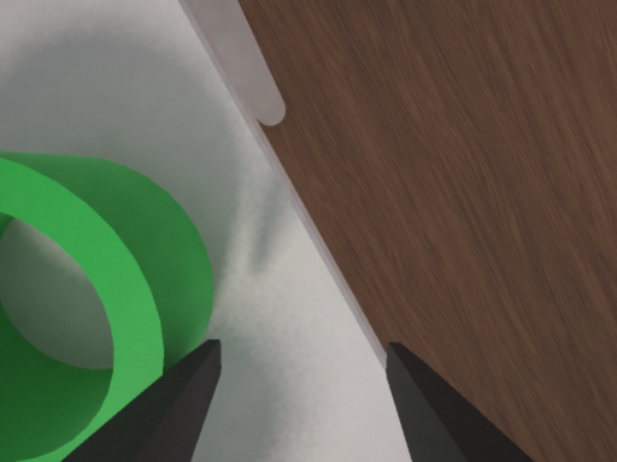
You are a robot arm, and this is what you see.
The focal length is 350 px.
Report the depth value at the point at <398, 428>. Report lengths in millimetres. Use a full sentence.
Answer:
Measured from the camera, the point at <398, 428> is 152 mm away.
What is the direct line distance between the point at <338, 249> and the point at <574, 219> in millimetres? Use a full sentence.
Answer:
The distance from the point at <338, 249> to the point at <574, 219> is 709 mm.
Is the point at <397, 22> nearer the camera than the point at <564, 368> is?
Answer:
Yep
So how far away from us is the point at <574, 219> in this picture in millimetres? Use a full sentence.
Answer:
Measured from the camera, the point at <574, 219> is 1042 mm away.
